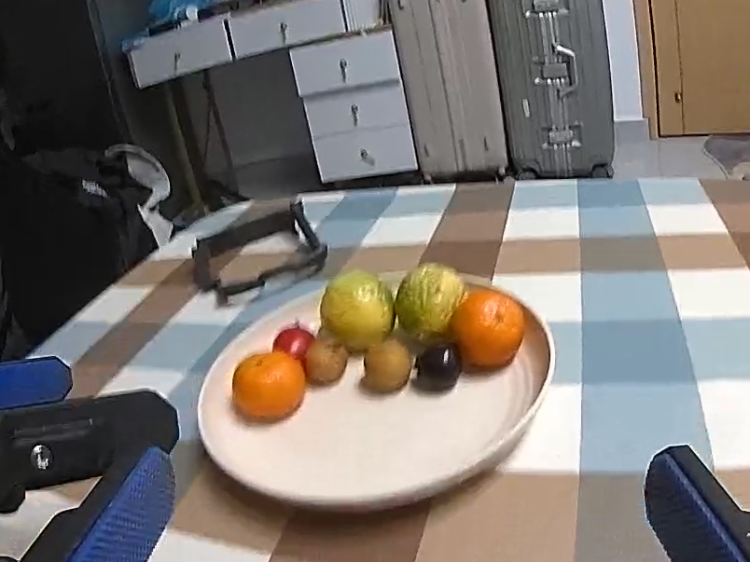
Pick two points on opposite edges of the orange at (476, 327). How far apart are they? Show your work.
Physical size ≈ 4.2 cm
Edges: (452, 314), (519, 350)
Apparent size = √((519 − 452)² + (350 − 314)²) = 76 px
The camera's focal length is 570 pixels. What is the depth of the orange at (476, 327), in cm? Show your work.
Distance from the camera = focal length × physical size ÷ apparent size = 570 × 4.2 ÷ 76 = 31.5 cm
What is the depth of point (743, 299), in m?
0.341
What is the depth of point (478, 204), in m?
0.564
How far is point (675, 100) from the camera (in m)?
2.078
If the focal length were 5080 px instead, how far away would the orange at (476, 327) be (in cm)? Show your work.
Distance from the camera = focal length × physical size ÷ apparent size = 5080 × 4.2 ÷ 76 = 280.7 cm
